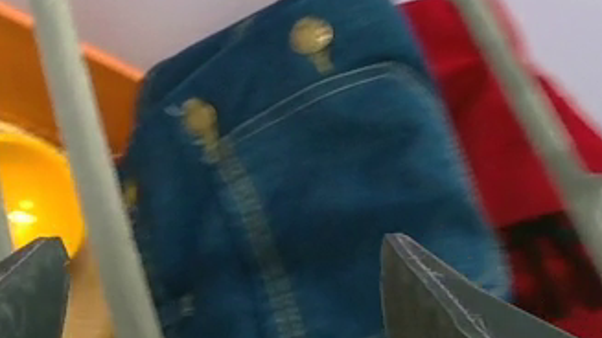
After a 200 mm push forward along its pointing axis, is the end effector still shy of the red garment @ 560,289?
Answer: no
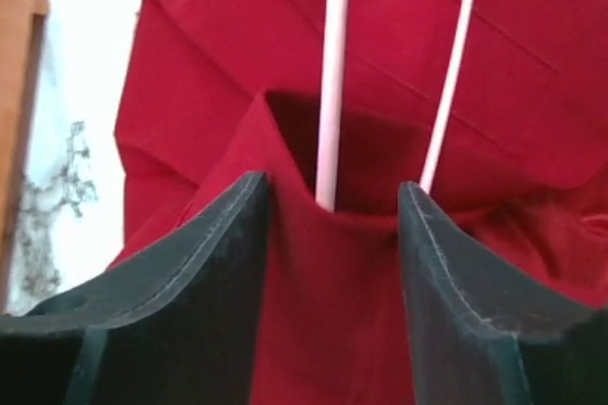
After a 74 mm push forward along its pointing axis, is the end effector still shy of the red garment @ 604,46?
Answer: yes
